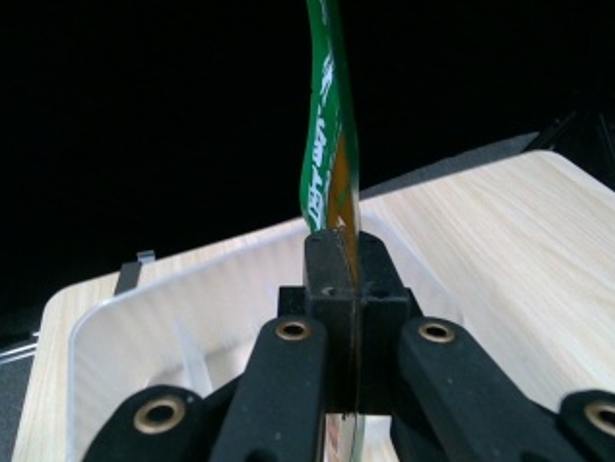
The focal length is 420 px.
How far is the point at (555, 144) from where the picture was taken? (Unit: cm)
137.2
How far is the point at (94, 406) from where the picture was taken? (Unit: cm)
26.6
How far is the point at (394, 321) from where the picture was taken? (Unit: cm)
7.7
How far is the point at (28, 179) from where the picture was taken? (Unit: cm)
85.9
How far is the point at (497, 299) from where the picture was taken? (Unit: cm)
37.0
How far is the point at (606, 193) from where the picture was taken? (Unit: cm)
45.4
